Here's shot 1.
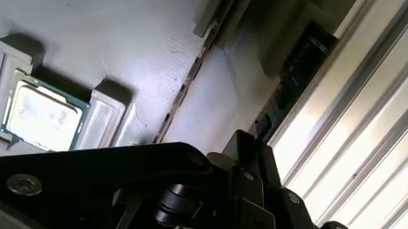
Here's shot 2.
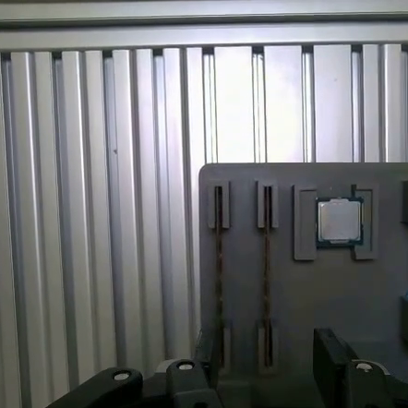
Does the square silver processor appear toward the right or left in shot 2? right
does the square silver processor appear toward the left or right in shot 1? left
